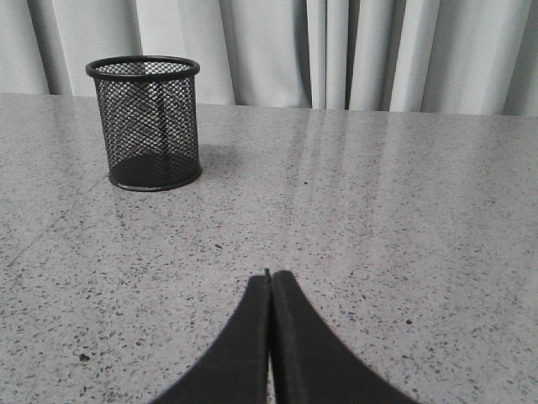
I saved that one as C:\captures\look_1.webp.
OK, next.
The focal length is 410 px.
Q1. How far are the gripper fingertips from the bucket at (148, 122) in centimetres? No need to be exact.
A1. 25 cm in a straight line.

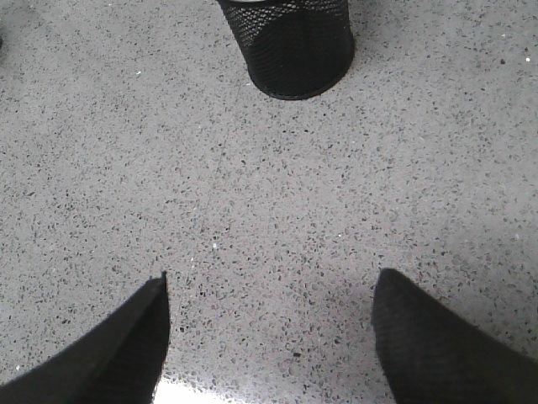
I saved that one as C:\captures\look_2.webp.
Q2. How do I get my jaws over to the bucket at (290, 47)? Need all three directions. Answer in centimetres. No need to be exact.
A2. Shift 1 cm to the right, 7 cm up and 18 cm forward.

